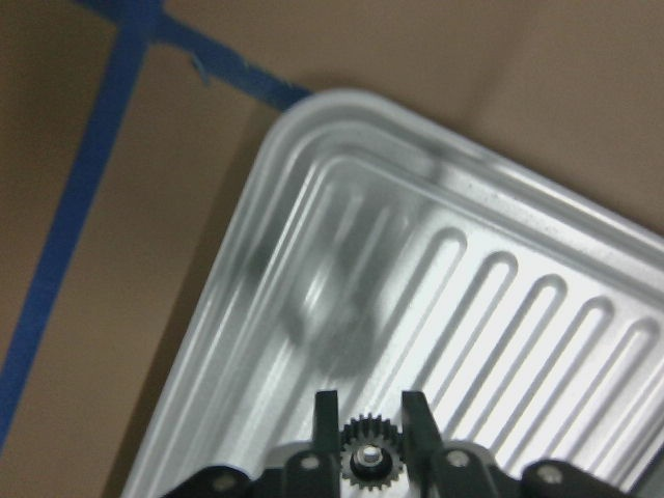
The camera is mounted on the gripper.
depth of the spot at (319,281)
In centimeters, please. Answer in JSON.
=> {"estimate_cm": 16.9}
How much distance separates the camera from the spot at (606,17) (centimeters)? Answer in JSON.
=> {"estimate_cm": 14.9}
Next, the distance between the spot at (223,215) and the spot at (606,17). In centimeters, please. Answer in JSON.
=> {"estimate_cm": 13.7}
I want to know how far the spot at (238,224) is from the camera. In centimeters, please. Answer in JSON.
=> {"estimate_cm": 15.6}
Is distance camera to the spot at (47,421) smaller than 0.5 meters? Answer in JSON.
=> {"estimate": true}
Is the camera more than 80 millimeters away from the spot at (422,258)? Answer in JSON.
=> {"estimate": true}
